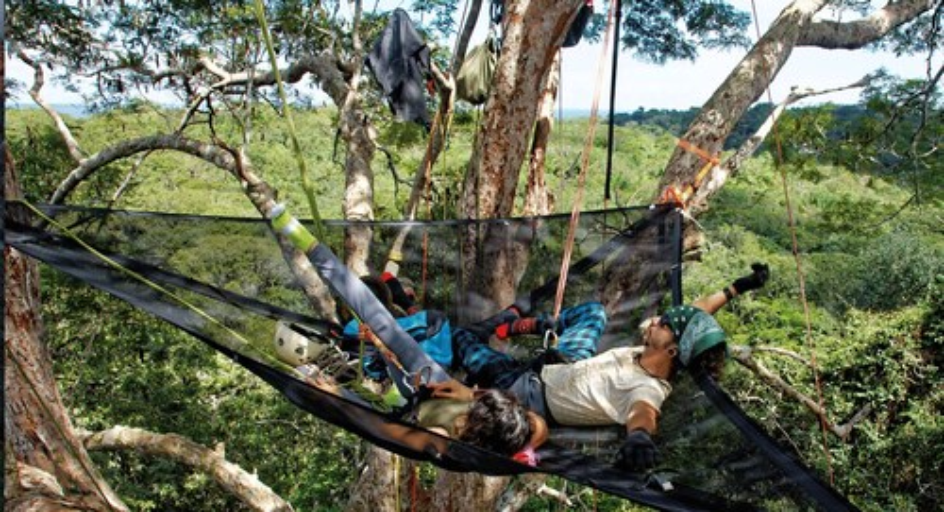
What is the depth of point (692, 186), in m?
2.369
